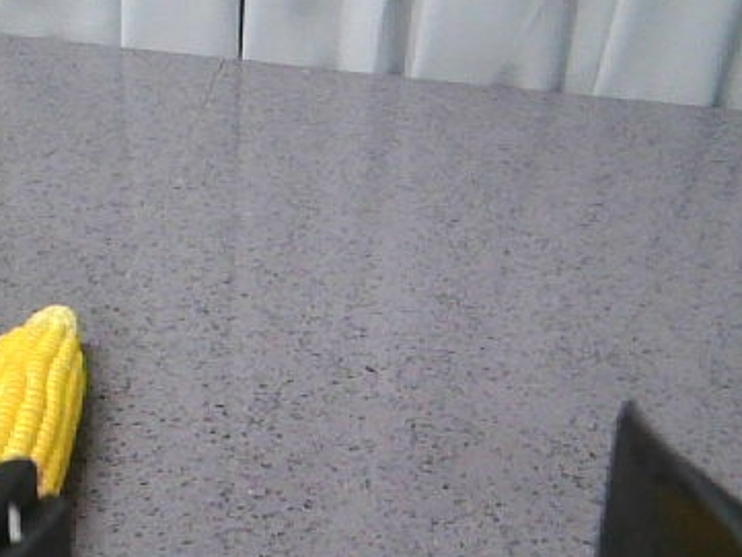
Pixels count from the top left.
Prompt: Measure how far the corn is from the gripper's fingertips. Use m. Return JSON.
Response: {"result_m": 0.257}

